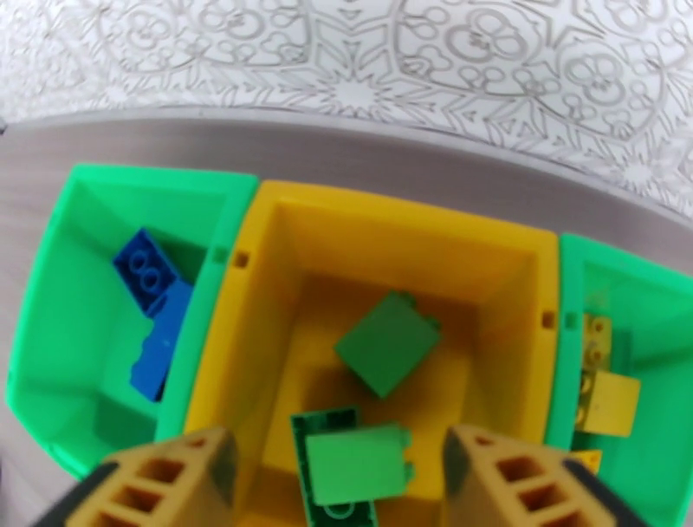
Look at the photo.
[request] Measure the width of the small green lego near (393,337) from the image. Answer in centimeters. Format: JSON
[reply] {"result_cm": 3.8}
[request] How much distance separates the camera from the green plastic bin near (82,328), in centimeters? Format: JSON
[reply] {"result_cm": 17.0}
